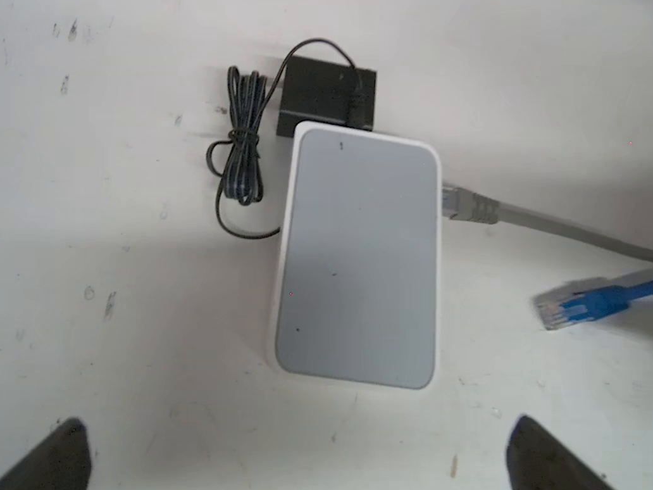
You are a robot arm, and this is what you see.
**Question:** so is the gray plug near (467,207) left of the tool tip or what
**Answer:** nope

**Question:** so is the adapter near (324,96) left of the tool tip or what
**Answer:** nope

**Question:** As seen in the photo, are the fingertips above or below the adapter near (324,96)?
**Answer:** below

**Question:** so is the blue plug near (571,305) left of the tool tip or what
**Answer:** nope

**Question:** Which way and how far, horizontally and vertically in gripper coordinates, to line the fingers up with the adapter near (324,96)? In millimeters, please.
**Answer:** right by 18 mm / up by 32 mm

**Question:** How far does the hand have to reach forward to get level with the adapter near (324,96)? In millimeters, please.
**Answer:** 153 mm

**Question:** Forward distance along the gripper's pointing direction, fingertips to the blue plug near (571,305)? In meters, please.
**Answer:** 0.099 m

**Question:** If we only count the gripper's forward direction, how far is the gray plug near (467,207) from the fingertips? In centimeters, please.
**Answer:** 11.5 cm

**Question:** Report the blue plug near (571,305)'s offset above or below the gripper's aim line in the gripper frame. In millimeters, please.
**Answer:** down by 51 mm

